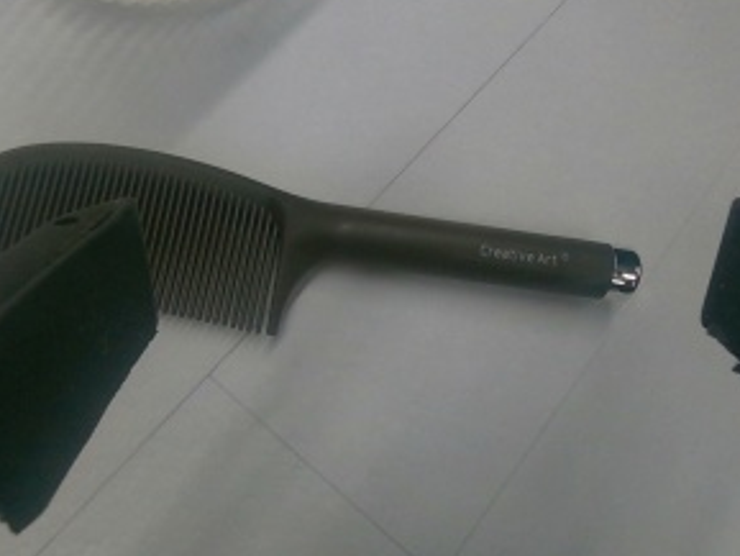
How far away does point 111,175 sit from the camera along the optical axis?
178 mm

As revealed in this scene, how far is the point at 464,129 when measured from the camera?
0.203 metres

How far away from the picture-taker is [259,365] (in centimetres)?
17.6

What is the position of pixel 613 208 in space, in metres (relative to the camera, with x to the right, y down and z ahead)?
(0.090, -0.026, 0.201)

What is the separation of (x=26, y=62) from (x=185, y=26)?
5.4cm

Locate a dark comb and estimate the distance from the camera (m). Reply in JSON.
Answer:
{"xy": [236, 237], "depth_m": 0.178}

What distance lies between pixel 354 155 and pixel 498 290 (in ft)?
0.227

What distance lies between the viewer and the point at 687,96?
21.7cm

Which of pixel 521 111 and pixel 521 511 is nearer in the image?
pixel 521 511

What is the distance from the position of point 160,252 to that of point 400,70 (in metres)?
0.108

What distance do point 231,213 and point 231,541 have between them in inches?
3.86

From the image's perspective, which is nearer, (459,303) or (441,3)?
(459,303)

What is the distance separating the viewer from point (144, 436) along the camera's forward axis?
0.552ft

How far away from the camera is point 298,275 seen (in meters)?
0.180

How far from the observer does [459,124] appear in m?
0.204

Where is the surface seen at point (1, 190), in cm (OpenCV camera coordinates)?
(-11.5, -2.7, 17.8)

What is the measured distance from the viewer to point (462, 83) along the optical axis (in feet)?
0.682

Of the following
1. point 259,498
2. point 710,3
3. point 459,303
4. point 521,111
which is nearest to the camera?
point 259,498
